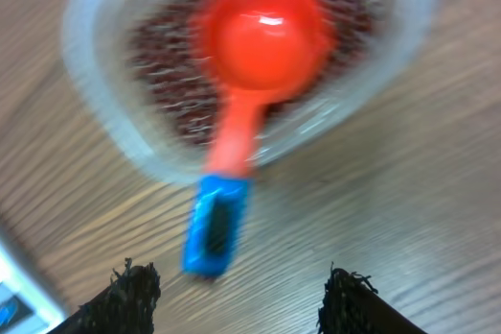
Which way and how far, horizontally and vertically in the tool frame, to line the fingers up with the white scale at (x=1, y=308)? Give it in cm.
Left: 21.2 cm and down: 15.0 cm.
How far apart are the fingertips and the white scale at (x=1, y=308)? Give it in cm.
Around 28.6 cm.
